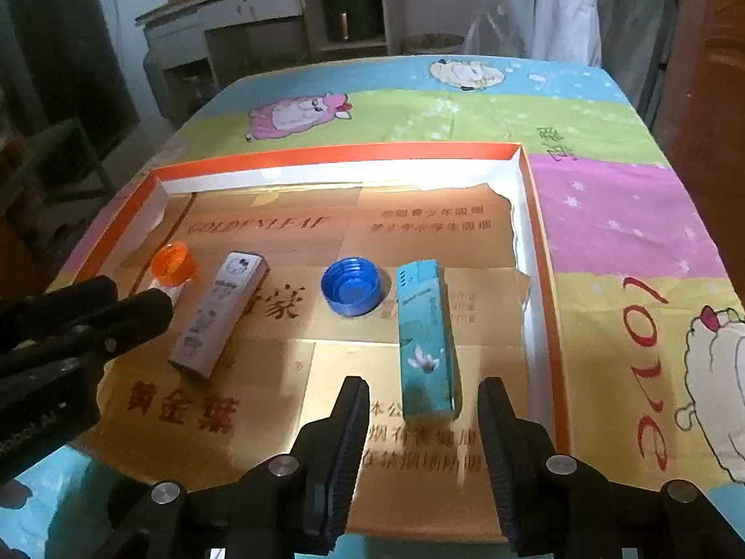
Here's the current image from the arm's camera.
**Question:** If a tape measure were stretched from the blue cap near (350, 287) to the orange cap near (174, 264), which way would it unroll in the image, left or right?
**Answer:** left

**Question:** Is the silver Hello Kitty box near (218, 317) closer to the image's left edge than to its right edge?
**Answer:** yes

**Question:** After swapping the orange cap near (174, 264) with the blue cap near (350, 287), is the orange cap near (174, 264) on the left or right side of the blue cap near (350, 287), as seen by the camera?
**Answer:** right

